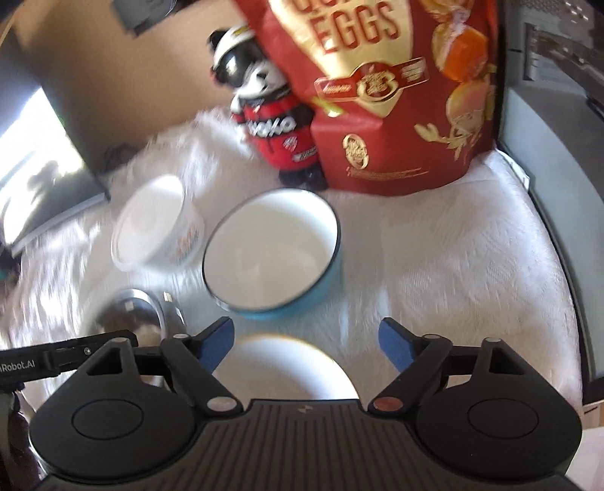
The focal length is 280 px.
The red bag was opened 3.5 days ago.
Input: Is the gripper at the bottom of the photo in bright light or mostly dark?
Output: Mostly dark
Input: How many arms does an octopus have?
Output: An octopus has eight arms.
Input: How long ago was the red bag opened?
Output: The red bag was opened 3.5 days ago.
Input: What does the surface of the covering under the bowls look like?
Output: It looks like a whitish, shiny sheet with wrinkles in places.
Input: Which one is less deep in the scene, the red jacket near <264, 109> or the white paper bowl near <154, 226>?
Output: The red jacket.
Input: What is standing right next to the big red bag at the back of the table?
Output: A small black and white figurine in a red outfit is standing next to the bag.
